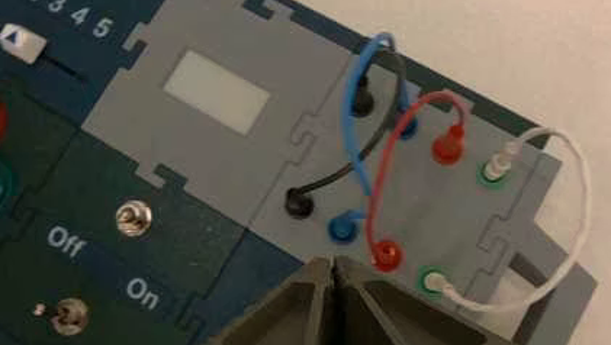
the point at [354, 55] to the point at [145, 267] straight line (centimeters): 14.1
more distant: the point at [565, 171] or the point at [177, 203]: point at [565, 171]
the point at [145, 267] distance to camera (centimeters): 28.6
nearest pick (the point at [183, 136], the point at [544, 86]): point at [183, 136]
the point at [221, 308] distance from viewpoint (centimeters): 27.8
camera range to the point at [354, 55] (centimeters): 30.0
